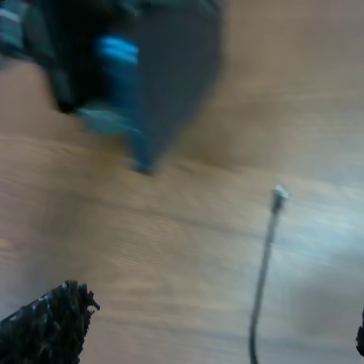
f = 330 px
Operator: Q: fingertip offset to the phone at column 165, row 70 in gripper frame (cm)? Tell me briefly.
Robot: Approximately 3.3 centimetres left, 5.3 centimetres up and 10.5 centimetres forward.
